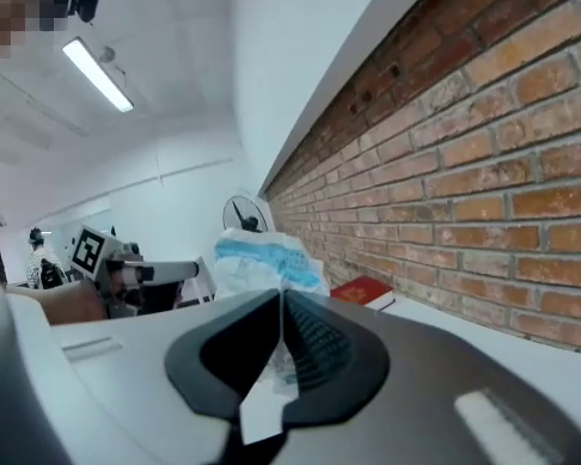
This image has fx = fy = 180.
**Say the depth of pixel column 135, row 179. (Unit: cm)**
roughly 229.2 cm

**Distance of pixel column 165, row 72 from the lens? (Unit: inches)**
roughly 56.4 in

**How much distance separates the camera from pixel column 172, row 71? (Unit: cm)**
roughly 146.6 cm

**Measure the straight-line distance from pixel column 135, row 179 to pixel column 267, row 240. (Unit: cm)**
roughly 340.9 cm

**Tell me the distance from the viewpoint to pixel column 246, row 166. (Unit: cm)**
roughly 274.8 cm

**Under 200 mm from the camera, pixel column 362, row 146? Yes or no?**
no

